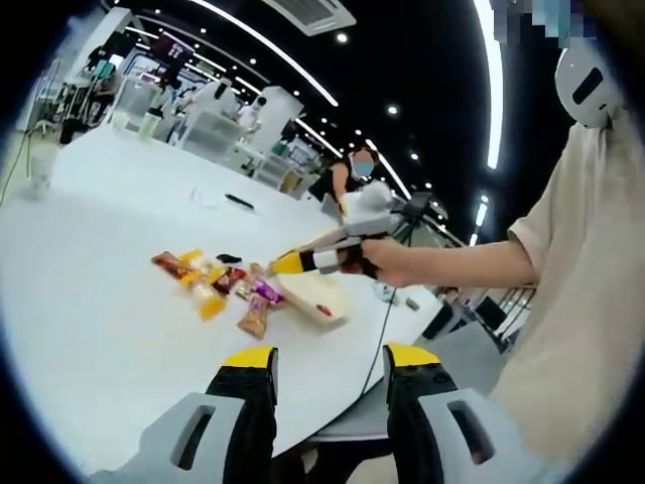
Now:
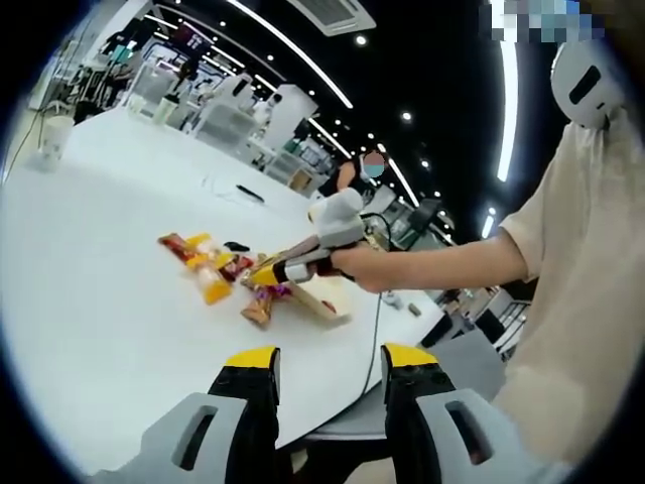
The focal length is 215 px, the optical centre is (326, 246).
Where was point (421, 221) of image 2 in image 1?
[415, 213]
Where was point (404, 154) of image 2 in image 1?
[393, 148]
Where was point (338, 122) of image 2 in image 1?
[324, 120]
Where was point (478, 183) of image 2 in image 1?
[468, 171]
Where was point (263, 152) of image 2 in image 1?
[252, 156]
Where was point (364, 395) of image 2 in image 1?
[363, 396]
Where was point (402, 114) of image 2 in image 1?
[388, 108]
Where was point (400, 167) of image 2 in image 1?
[390, 161]
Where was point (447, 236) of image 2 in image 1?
[442, 226]
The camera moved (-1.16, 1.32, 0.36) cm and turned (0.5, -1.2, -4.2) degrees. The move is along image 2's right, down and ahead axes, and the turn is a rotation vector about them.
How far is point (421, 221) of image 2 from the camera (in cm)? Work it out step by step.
In image 1: (415, 213)
Lens distortion: too large to triangulate
Depth ≈ 215.9 cm
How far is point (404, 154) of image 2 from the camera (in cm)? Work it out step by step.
In image 1: (393, 148)
Lens distortion: too large to triangulate
Depth ≈ 461.5 cm
